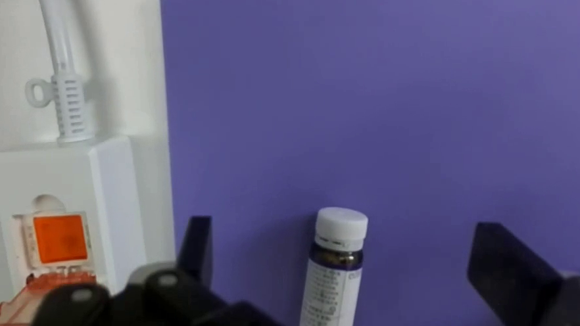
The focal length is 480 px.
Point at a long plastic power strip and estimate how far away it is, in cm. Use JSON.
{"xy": [114, 218], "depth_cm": 20.7}
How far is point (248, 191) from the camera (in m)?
0.227
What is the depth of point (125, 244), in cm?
21.7
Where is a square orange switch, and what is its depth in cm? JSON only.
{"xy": [61, 240], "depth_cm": 20.5}
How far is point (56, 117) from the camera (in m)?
0.208
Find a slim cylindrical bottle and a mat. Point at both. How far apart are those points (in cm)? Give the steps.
Slim cylindrical bottle: at (334, 280), depth: about 20.7 cm
Mat: at (410, 74), depth: about 20.8 cm
Offset in the image plane: about 9.5 cm
Depth offset = 20.8 - 20.7 = 0.1 cm
Straight-line distance = sqrt(offset in the image plane^2 + depth offset^2) = sqrt(9.5^2 + 0.1^2) = 9.5 cm
